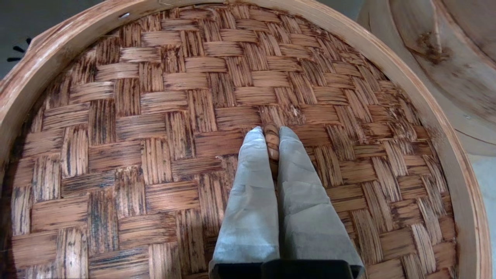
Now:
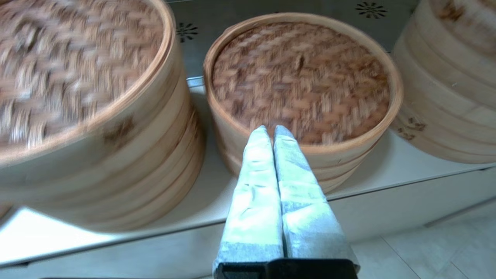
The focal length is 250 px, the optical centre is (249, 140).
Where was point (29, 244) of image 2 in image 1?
out of view
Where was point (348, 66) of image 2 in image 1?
hidden
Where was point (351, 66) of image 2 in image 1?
hidden
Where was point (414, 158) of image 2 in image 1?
hidden
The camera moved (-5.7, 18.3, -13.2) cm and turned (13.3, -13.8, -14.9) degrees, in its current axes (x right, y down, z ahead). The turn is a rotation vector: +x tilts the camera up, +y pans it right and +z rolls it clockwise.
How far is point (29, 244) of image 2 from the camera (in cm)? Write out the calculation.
Same point in image 1: out of view, so can't triangulate
Estimated depth ≈ 36.9 cm
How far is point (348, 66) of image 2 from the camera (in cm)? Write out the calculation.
Same point in image 1: hidden, so can't triangulate
Estimated depth ≈ 35.8 cm
